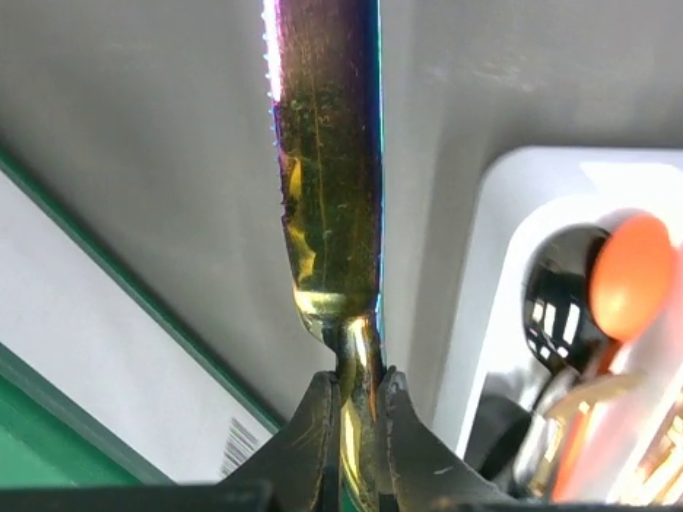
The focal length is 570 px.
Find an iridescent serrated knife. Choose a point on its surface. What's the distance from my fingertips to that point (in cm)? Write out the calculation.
Where the fingertips would meet: pixel (361, 385), depth ≈ 14.9 cm
Iridescent serrated knife: pixel (318, 3), depth ≈ 8.6 cm
Ahead = object depth − fingertip depth = 8.6 − 14.9 = -6.3 cm
Right of the fingertips ≈ -0.7 cm
Down from the fingertips ≈ -6.6 cm
Total distance = √(ahead² + right² + down²) = √((-6.3)² + (-0.7)² + (-6.6)²) = 9.2 cm
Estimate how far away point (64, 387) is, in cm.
14.8
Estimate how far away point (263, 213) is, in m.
0.190
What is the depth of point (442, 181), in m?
0.188
